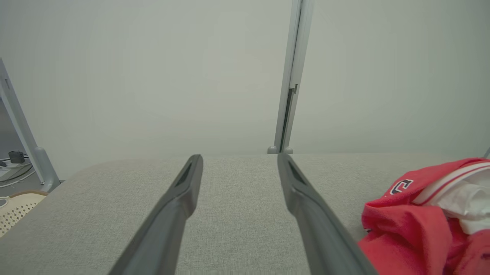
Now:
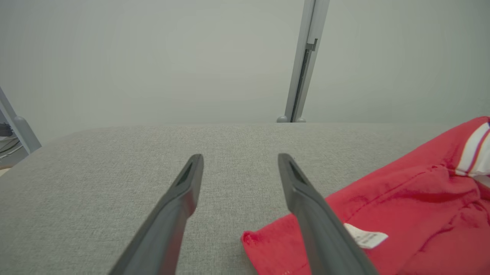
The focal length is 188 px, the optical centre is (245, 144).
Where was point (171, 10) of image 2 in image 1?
[179, 63]
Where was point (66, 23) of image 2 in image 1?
[91, 71]
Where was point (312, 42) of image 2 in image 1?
[293, 86]
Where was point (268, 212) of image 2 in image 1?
[250, 223]
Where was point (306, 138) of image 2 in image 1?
hidden
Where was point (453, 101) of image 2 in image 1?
[421, 130]
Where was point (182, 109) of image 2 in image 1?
[184, 141]
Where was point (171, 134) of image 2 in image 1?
[179, 165]
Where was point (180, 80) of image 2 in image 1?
[184, 117]
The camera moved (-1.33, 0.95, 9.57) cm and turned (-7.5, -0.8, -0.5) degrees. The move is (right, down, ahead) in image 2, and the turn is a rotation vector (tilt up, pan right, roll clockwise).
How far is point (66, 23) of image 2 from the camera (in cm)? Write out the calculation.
Same point in image 1: (91, 71)
Lens distortion: too large to triangulate
Depth by eye ~ 49.1 cm
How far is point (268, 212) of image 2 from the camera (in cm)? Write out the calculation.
Same point in image 1: (250, 223)
Lens distortion: small
Corrected for the turn = (250, 223) rotated by (7.5, 0.8, 0.5) degrees = (252, 195)
Parallax in y = 195 - 212 = -17 px
Pixels from centre = 195 - 144 = 51 px
Depth = (focal length * move down - pixels from centre * move ahead) / parallax = (188 * 0.95 - 51 * 9.57) / (-17) = (178.6 - 488.07) / (-17) = -309.47 / (-17) = 18.2 cm
